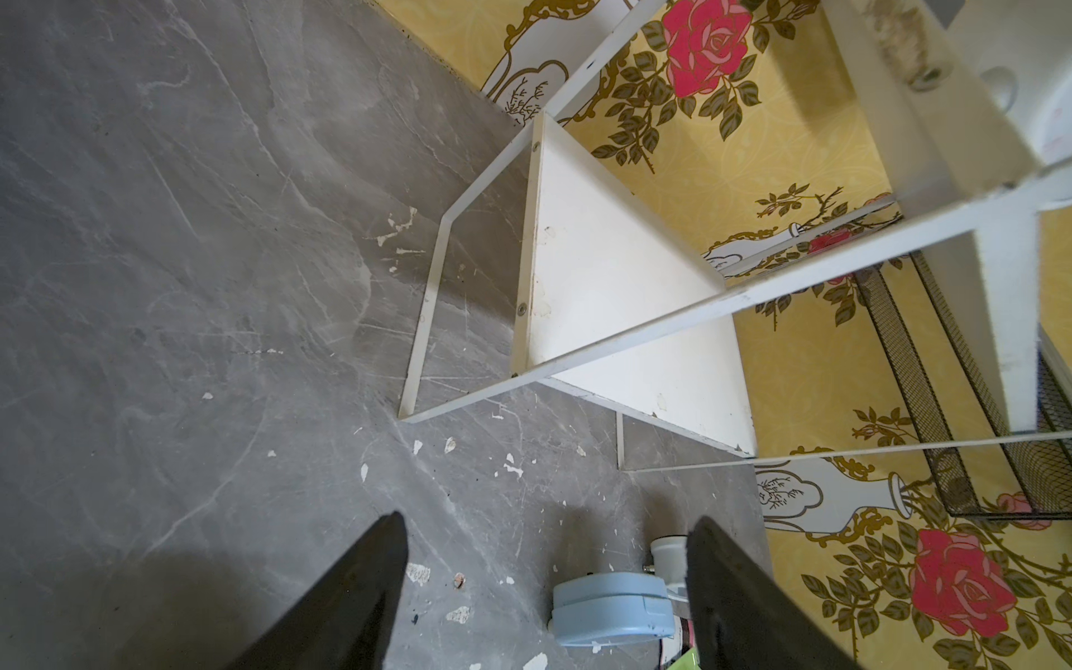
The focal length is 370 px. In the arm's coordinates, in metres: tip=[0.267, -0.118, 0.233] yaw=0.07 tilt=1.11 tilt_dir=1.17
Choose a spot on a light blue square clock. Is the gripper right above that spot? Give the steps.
Light blue square clock: pixel (612, 606)
Going straight down, the gripper lands at: (309, 526)
Error right in the picture ≈ 0.206 m
Error up in the picture ≈ -0.054 m
Picture right, in the arm's axes = (cos(yaw), sin(yaw)) = (cos(0.07), sin(0.07)) = (0.998, 0.070)
Picture up, in the arm's axes = (-sin(yaw), cos(yaw)) = (-0.070, 0.998)
Move = error right * picture right + error up * picture up = 0.206 * (0.998, 0.070) + (-0.054) * (-0.070, 0.998) = (0.209, -0.039) m
Goal = tip + move = (0.267, -0.118) + (0.209, -0.039) = (0.476, -0.157) m
Length of the move = sqrt(0.209^2 + (-0.039)^2) = 0.213 m
Lined up (within 0.02 m)? 0.213 >= 0.02, so no
